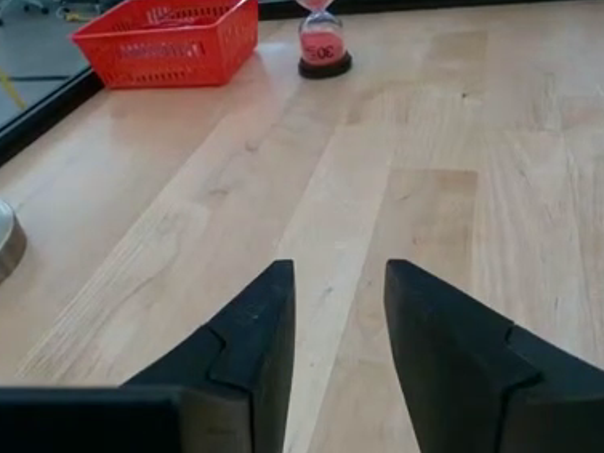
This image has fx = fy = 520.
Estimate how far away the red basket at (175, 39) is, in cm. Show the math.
True size ≈ 16.5 cm
Edge pixels: (74, 42), (257, 35)
Size in the image = sqrt((257 - 74)^2 + (42 - 35)^2) = 183 px
Distance from the camera = focal length * true size / size in the image = 520 * 16.5 / 183 = 46.9 cm
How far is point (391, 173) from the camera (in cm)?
30.1
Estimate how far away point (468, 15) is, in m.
0.485
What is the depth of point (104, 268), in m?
0.279
